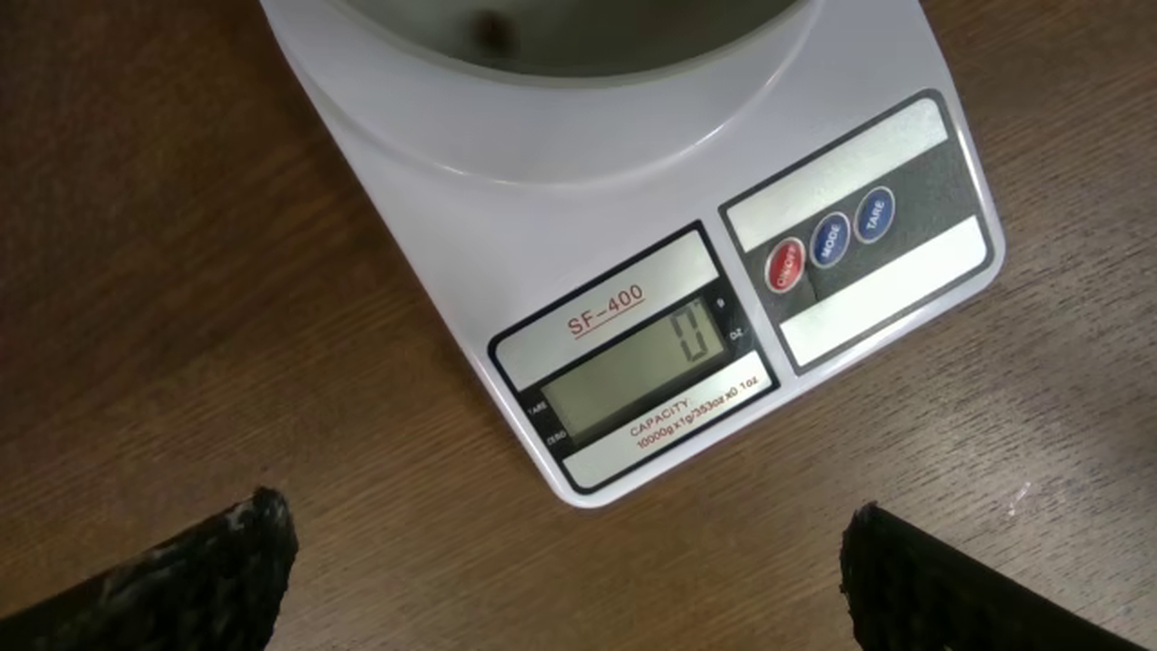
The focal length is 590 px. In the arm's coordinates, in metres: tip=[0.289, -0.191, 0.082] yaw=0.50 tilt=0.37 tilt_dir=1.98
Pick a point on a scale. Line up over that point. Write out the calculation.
Scale: at (673, 178)
Spot straight below the gripper: (567, 423)
Gap right in the image ≈ 0.028 m
Gap up in the image ≈ 0.068 m
Image right, in the arm's axes = (cos(yaw), sin(yaw)) = (cos(0.50), sin(0.50)) = (0.878, 0.479)
Image up, in the arm's axes = (-sin(yaw), cos(yaw)) = (-0.479, 0.878)
Move = gap right × image right + gap up × image up = 0.028 × (0.878, 0.479) + 0.068 × (-0.479, 0.878) = (-0.008, 0.073) m
Goal = tip + move = (0.289, -0.191) + (-0.008, 0.073) = (0.281, -0.118) m
Length of the move = √((-0.008)² + 0.073²) = 0.073 m
Already lined up (within 0.02 m)? 0.073 ≥ 0.02, so no
